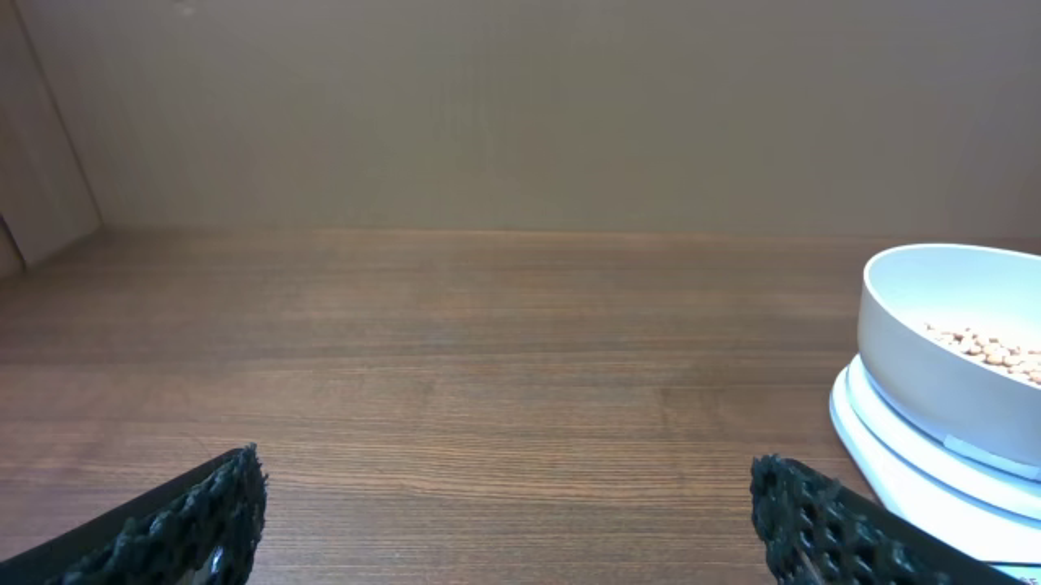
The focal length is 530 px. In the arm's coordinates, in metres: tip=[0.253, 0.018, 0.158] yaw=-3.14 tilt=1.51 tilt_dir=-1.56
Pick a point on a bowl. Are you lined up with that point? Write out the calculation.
Bowl: pixel (934, 283)
Where the gripper would land if lowered straight down: below the image
Offset right in the image ≈ 0.273 m
Offset up in the image ≈ 0.243 m
Image right, in the arm's axes = (cos(yaw), sin(yaw)) = (cos(-3.14), sin(-3.14)) = (-1.000, -0.002)
Image up, in the arm's axes = (-sin(yaw), cos(yaw)) = (0.002, -1.000)
Move = offset right × image right + offset up × image up = 0.273 × (-1.000, -0.002) + 0.243 × (0.002, -1.000) = (-0.273, -0.244) m
Target = tip + move = (0.253, 0.018) + (-0.273, -0.244) = (-0.020, -0.226) m
Length of the move = √((-0.273)² + (-0.244)²) = 0.366 m
Lined up (within 0.02 m)? 0.366 ≥ 0.02, so no
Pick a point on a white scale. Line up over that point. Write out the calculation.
White scale: pixel (970, 502)
Where the gripper would land if lowered straight down: below the image
Offset right in the image ≈ 0.223 m
Offset up in the image ≈ 0.112 m
Image right, in the arm's axes = (cos(yaw), sin(yaw)) = (cos(-3.14), sin(-3.14)) = (-1.000, -0.002)
Image up, in the arm's axes = (-sin(yaw), cos(yaw)) = (0.002, -1.000)
Move = offset right × image right + offset up × image up = 0.223 × (-1.000, -0.002) + 0.112 × (0.002, -1.000) = (-0.223, -0.112) m
Target = tip + move = (0.253, 0.018) + (-0.223, -0.112) = (0.030, -0.094) m
Length of the move = √((-0.223)² + (-0.112)²) = 0.250 m
Lined up already (within 0.02 m)? 0.250 ≥ 0.02, so no
